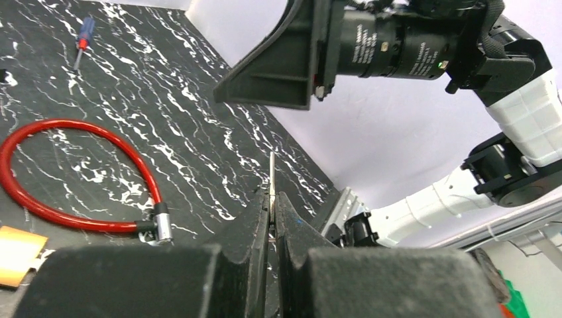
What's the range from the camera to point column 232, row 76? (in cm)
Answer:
Roughly 22.9 cm from the viewpoint.
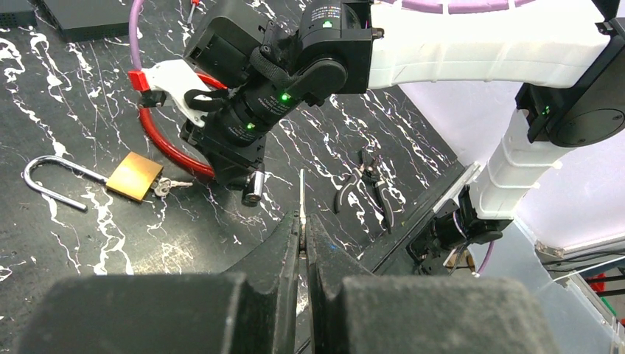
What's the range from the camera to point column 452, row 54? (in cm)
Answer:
Roughly 26.5 cm from the viewpoint.
